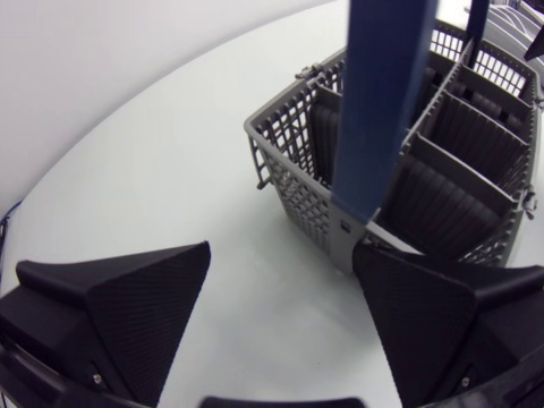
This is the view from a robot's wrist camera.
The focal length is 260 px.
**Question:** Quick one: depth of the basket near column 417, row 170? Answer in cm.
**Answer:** 12.9 cm

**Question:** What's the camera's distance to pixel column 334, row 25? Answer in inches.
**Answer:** 15.2 in

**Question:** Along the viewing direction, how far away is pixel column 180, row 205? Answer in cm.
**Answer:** 26.5 cm

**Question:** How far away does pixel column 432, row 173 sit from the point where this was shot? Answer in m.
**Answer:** 0.123 m

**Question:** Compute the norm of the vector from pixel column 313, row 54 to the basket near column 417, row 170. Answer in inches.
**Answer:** 11.9 in

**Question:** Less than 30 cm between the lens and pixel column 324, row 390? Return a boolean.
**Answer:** true

